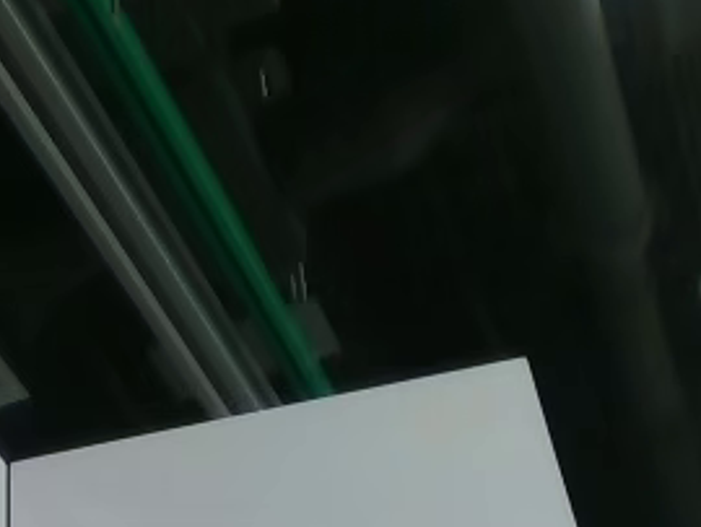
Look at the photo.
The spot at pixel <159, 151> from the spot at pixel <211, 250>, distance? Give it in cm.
About 28.3 cm
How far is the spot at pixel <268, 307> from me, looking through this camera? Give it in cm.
About 311.0 cm
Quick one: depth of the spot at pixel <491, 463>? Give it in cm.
About 111.5 cm
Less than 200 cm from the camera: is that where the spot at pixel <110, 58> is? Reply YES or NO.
NO
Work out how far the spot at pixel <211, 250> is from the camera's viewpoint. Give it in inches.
About 116.2 in
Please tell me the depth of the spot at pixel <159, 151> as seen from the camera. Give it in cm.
About 273.8 cm
